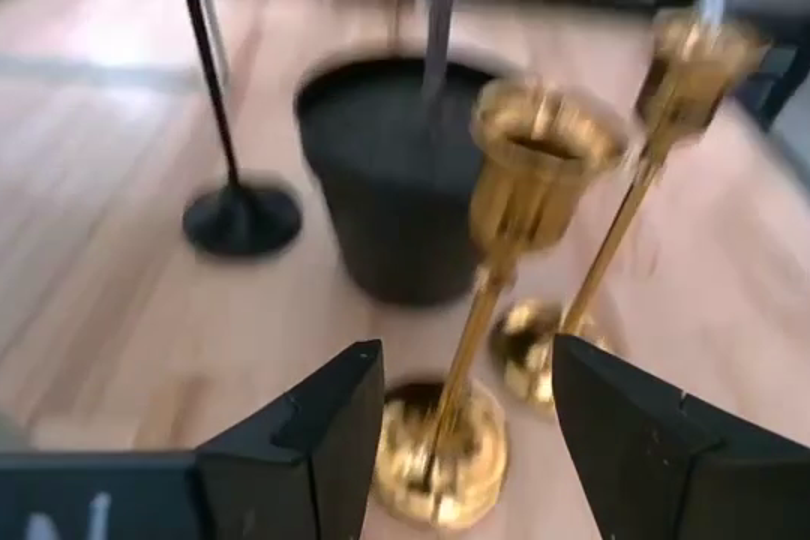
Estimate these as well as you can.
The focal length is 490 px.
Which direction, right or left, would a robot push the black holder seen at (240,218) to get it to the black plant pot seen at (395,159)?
right

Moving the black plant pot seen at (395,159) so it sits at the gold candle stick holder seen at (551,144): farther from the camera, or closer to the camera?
closer

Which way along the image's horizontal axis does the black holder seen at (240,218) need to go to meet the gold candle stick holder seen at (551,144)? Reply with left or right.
right

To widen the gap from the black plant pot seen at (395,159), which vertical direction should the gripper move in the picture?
down

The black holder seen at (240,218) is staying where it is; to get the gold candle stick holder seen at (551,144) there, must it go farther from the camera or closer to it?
farther

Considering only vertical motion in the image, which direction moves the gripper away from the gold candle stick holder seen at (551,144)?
down

